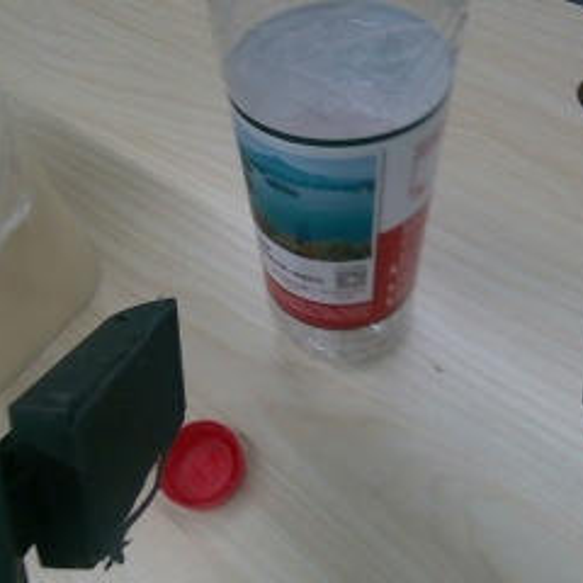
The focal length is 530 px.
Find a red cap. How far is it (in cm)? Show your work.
Position in the image: (202, 472)
Endpoints: (192, 505), (219, 423)
Size in the image = sqrt((219 - 192)^2 + (505 - 423)^2) = 86 px
Actual size: about 3.2 cm
Depth = focal length * actual size / size in the image = 530 * 3.2 / 86 = 19.7 cm
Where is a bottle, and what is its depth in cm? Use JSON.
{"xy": [338, 66], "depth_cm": 11.7}
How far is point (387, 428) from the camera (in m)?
0.216
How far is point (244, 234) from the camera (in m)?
0.274
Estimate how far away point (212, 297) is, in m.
0.254
